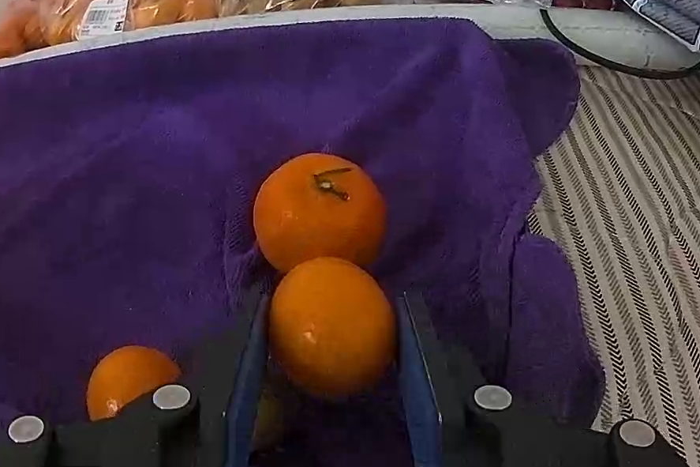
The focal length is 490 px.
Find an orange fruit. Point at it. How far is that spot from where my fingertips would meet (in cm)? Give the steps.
Where the fingertips would meet: pixel (335, 316), depth ≈ 12.9 cm
Orange fruit: pixel (332, 323), depth ≈ 10.3 cm
Forward = object depth - fingertip depth = 10.3 - 12.9 = -2.6 cm
Right of the fingertips ≈ -0.1 cm
Down from the fingertips ≈ -0.6 cm
Total distance = sqrt(forward^2 + right^2 + down^2) = sqrt((-2.6)^2 + (-0.1)^2 + (-0.6)^2) = 2.7 cm
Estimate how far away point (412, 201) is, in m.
0.179
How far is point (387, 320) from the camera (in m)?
0.108
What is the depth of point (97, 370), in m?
0.120
